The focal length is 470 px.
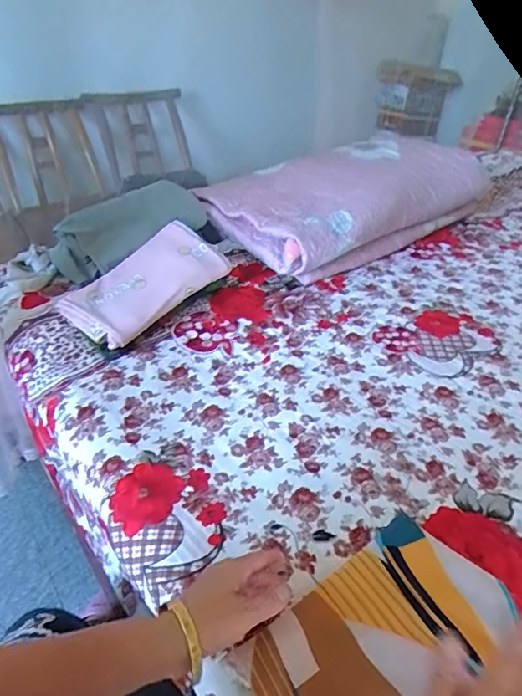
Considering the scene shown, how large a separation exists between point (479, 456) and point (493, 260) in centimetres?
62.9

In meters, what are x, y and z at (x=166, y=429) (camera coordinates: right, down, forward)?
(-0.123, 0.106, 0.612)

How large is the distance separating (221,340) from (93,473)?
0.302 meters

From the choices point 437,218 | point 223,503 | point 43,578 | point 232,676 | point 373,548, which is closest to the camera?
point 232,676

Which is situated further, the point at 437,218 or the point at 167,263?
the point at 437,218

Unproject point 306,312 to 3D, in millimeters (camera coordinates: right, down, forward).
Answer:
(82, -64, 853)

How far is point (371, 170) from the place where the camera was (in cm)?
103.4

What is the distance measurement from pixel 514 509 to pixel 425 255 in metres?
0.679

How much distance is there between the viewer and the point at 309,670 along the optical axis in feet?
1.266

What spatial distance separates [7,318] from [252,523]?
0.578 metres

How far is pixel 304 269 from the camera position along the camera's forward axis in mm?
904

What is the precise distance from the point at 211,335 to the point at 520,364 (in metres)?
0.509

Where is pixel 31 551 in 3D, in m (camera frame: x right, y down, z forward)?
(-0.478, 0.424, 0.982)

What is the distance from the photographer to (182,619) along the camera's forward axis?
1.138 ft

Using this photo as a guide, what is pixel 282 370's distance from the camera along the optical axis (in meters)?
0.727

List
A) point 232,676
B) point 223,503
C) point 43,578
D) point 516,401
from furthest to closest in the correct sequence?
1. point 43,578
2. point 516,401
3. point 223,503
4. point 232,676

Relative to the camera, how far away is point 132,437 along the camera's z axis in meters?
0.594

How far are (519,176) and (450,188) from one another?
0.667 meters

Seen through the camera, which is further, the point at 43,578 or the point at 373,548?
the point at 43,578

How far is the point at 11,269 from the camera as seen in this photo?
86.1 cm

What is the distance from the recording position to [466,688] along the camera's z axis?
0.295 meters

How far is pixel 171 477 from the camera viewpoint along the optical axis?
55.4 cm

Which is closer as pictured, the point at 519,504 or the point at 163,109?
the point at 519,504
